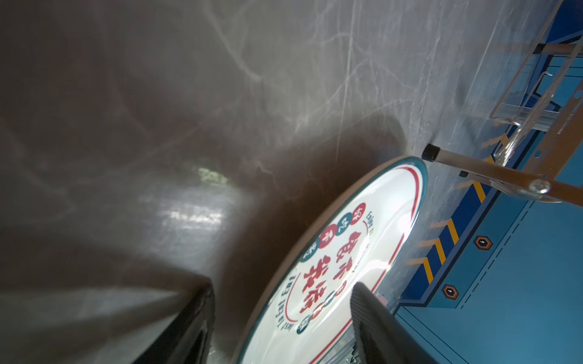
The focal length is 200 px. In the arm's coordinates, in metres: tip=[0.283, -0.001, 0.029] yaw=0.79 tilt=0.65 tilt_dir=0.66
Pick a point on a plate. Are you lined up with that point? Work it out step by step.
Plate: pixel (347, 249)
Spot straight below the gripper: (256, 261)
Error right in the image ≈ 0.062 m
Error up in the image ≈ -0.020 m, after correcting for the viewing angle (in raw pixels, the point is above the landing spot)
Image right, in the arm's axes = (cos(yaw), sin(yaw)) = (cos(0.79), sin(0.79)) = (0.704, 0.710)
Image up, in the arm's axes = (-sin(yaw), cos(yaw)) = (-0.710, 0.704)
Move = error right × image right + error up × image up = 0.062 × (0.704, 0.710) + (-0.020) × (-0.710, 0.704) = (0.058, 0.030) m
New position = tip + move = (0.283, -0.001) + (0.058, 0.030) = (0.341, 0.029) m
Distance to move = √(0.058² + 0.030²) = 0.065 m
Lined up (within 0.02 m)? 0.065 ≥ 0.02, so no
